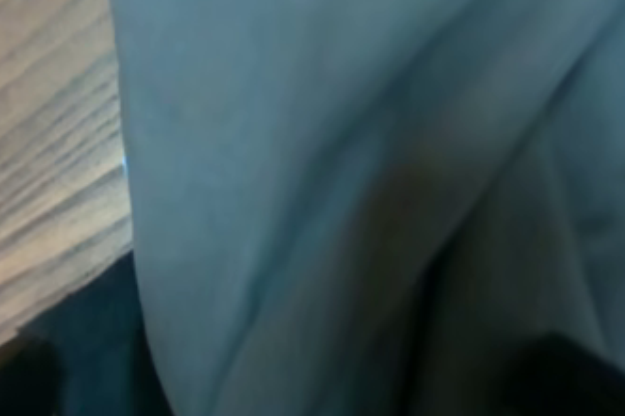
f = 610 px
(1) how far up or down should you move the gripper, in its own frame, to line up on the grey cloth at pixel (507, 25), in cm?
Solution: The gripper should go 3.7 cm up.
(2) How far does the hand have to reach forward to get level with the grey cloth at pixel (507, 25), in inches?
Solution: Something like 2.5 in.
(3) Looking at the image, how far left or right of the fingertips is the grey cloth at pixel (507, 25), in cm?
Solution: From here, 4.9 cm to the right.
